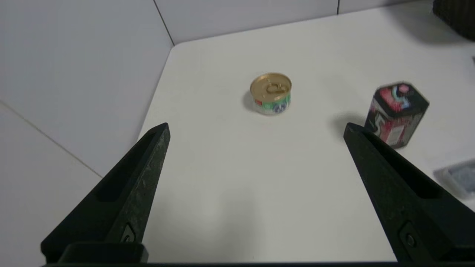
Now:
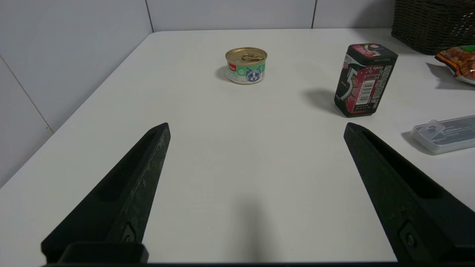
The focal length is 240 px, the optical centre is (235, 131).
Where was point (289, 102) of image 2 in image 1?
[317, 136]
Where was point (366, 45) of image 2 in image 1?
[394, 87]
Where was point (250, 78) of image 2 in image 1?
[276, 110]
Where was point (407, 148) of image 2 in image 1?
hidden
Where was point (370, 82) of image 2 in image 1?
[399, 129]
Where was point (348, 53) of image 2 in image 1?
[375, 98]
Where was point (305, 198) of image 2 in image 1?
[335, 254]
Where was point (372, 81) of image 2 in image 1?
[401, 129]
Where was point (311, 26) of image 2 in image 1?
[337, 11]
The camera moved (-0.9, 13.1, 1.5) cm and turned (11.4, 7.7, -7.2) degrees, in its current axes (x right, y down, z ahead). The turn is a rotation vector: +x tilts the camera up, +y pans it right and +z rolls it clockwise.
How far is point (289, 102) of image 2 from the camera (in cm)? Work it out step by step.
Match in image 1: (317, 136)
Lens distortion: small
With the camera's turn undone = (317, 136) rotated by (-11.4, -7.7, 7.2) degrees = (280, 192)
Parallax in y = 192 − 102 = 90 px
Pixels from centre = 192 − 131 = 61 px
Depth = (focal length × move down − pixels from centre × move ahead) / parallax = (240 × 13.1 − 61 × 1.5) / 90 = (3144 − 91.5) / 90 = 3052.5 / 90 = 33.9 cm
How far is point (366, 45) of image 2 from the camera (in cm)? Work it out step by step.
Match in image 1: (394, 87)
Lens distortion: small
With the camera's turn undone = (394, 87) rotated by (-11.4, -7.7, 7.2) degrees = (351, 153)
Parallax in y = 153 − 45 = 108 px
Pixels from centre = 153 − 131 = 22 px
Depth = (focal length × move down − pixels from centre × move ahead) / parallax = (240 × 13.1 − 22 × 1.5) / 108 = (3144 − 33) / 108 = 3111 / 108 = 28.8 cm
